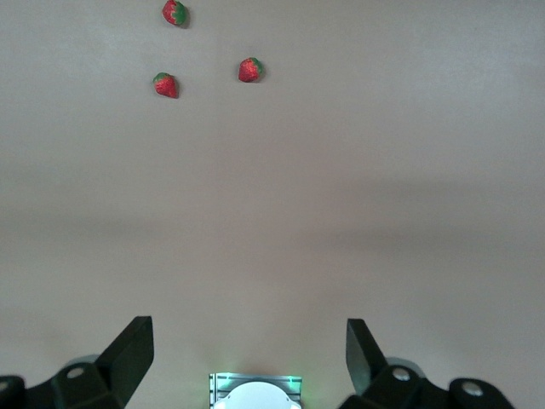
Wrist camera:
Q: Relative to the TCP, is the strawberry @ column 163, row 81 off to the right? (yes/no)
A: no
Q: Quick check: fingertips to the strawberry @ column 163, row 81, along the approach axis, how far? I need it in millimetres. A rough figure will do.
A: approx. 355 mm
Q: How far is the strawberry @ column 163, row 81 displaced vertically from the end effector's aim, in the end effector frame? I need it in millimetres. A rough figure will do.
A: 207 mm up
